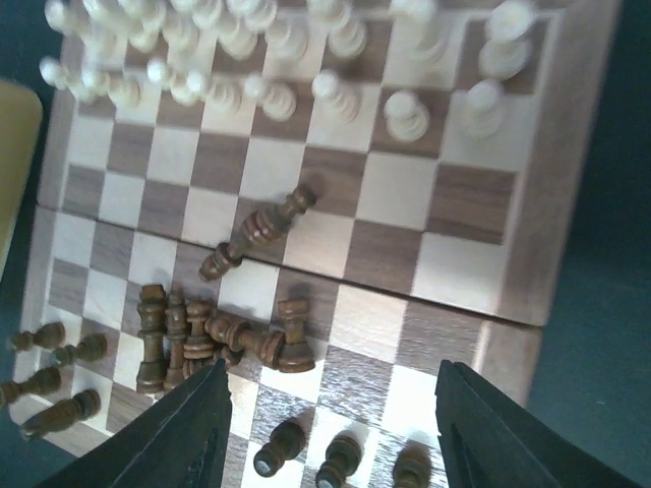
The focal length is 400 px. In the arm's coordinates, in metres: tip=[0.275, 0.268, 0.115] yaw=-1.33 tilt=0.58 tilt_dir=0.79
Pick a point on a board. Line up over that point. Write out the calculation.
Board: at (378, 345)
Spot straight below the gripper: (392, 328)
Gap right in the image: about -0.006 m
Gap up in the image: about -0.008 m
Image right, in the arm's axes = (cos(yaw), sin(yaw)) = (cos(-1.33), sin(-1.33)) = (0.238, -0.971)
Image up, in the arm's axes = (-sin(yaw), cos(yaw)) = (0.971, 0.238)
Move = gap right * image right + gap up * image up = -0.006 * (0.238, -0.971) + (-0.008) * (0.971, 0.238) = (-0.009, 0.004) m
Goal = tip + move = (0.275, 0.268) + (-0.009, 0.004) = (0.266, 0.272) m
Distance to move = sqrt((-0.009)^2 + 0.004^2) = 0.010 m
Lined up before moving (within 0.02 m)? 0.010 < 0.02, so yes
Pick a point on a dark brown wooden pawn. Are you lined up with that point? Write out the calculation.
Dark brown wooden pawn: at (55, 419)
Spot straight below the gripper: (392, 328)
Gap right in the image: about -0.175 m
Gap up in the image: about -0.055 m
Image right, in the arm's axes = (cos(yaw), sin(yaw)) = (cos(-1.33), sin(-1.33)) = (0.238, -0.971)
Image up, in the arm's axes = (-sin(yaw), cos(yaw)) = (0.971, 0.238)
Move = gap right * image right + gap up * image up = -0.175 * (0.238, -0.971) + (-0.055) * (0.971, 0.238) = (-0.095, 0.157) m
Goal = tip + move = (0.275, 0.268) + (-0.095, 0.157) = (0.180, 0.425) m
Distance to move = sqrt((-0.095)^2 + 0.157^2) = 0.184 m
Lined up (within 0.02 m)? 0.184 >= 0.02, so no
